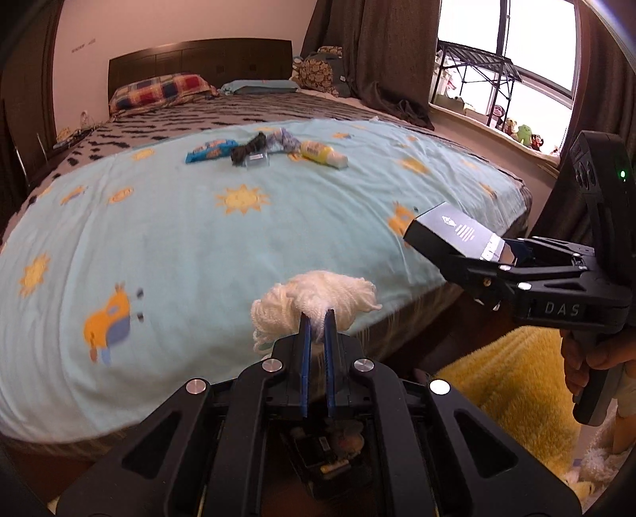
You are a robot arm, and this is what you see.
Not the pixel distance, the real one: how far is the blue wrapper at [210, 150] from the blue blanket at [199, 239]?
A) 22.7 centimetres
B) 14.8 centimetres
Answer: A)
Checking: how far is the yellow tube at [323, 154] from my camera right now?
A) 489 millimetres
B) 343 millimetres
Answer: B)
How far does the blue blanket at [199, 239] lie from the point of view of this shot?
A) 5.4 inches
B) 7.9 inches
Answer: B)
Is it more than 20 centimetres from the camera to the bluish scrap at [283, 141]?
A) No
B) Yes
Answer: B)
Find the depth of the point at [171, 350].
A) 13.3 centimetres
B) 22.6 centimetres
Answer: A)
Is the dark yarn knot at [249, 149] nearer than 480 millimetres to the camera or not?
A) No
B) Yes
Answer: B)
